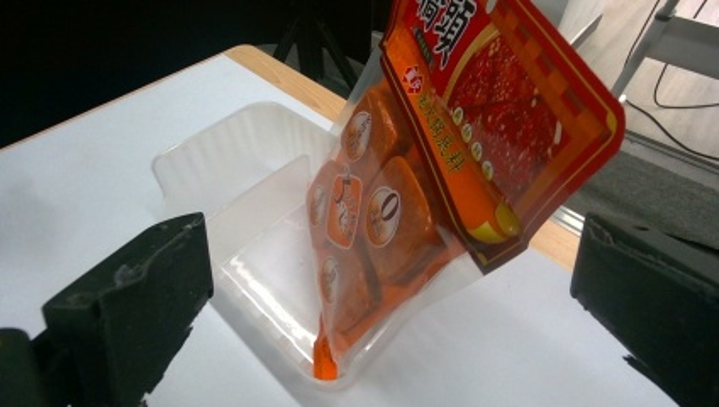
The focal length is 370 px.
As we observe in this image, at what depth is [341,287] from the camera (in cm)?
25.2

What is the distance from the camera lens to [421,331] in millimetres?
303

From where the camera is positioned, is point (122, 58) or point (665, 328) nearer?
point (665, 328)

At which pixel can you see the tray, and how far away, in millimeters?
(211, 153), 341 millimeters

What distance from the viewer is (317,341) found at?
11.40 inches

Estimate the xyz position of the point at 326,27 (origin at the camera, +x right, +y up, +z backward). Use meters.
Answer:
(-0.128, 0.693, -1.455)

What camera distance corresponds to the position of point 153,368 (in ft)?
0.21

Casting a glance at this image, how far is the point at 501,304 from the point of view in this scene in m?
0.32

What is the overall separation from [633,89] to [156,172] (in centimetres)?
197.7

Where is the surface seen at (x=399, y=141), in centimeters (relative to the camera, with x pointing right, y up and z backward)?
(2.4, 3.7, -22.3)

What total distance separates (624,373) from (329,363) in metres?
0.23

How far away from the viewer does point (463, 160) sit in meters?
0.18

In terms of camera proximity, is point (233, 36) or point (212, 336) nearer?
point (212, 336)

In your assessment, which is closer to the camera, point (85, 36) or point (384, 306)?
point (384, 306)

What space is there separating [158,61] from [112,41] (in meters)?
0.15

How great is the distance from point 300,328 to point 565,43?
0.27 metres

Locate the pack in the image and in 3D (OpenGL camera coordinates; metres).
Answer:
(473,109), at (0.051, 0.042, -0.163)

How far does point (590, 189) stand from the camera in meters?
1.27

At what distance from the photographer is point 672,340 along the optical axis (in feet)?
0.20
